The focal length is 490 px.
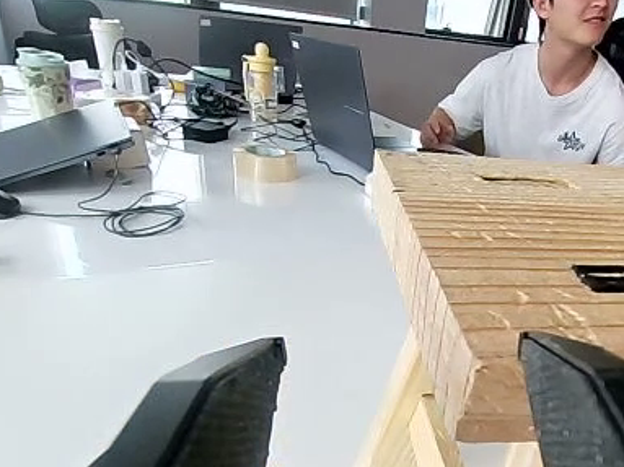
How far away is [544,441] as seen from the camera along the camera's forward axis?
8.0 cm

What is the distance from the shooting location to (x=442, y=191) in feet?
0.754

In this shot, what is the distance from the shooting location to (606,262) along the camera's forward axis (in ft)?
0.548

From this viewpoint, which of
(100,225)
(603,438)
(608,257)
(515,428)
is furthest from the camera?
(100,225)

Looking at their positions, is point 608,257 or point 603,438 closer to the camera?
point 603,438

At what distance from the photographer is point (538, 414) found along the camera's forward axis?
8.4 centimetres

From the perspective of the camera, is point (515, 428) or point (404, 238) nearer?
point (515, 428)

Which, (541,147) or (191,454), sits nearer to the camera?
(191,454)

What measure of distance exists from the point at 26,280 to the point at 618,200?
0.497 meters

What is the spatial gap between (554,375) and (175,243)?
55.5cm

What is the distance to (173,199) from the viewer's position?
0.716 m

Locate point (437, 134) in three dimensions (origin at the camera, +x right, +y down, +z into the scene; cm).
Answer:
(29.0, -22.6, 115.7)

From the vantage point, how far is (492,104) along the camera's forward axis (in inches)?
43.90

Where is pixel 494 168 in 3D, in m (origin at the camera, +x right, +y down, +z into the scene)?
(0.106, -0.038, 0.285)

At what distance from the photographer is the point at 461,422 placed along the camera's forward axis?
10.8 cm

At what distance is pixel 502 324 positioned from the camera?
0.122 m

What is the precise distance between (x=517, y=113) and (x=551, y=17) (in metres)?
0.181

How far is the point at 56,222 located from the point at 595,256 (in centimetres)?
59.8

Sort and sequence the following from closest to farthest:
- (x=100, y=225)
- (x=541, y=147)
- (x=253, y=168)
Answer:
(x=100, y=225)
(x=253, y=168)
(x=541, y=147)

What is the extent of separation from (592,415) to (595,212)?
7.19 inches

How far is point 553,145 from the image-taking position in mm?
1034

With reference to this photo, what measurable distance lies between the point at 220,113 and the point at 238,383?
1.082 meters

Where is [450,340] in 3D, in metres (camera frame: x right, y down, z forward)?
(0.037, 0.029, 0.127)
